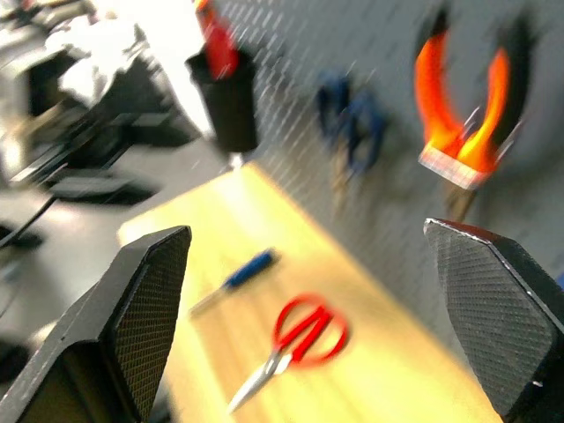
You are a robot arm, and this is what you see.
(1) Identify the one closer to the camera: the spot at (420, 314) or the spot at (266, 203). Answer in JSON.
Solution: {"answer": "spot at (420, 314)"}
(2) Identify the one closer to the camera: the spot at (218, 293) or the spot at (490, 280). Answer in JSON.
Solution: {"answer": "spot at (490, 280)"}
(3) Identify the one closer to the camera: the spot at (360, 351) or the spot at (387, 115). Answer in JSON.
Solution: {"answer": "spot at (387, 115)"}
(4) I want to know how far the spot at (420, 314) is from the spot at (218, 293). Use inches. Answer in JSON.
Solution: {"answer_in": 10.1}
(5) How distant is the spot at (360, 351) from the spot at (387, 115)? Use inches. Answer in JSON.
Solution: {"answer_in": 10.0}
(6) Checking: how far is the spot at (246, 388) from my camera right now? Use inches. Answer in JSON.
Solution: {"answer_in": 14.6}
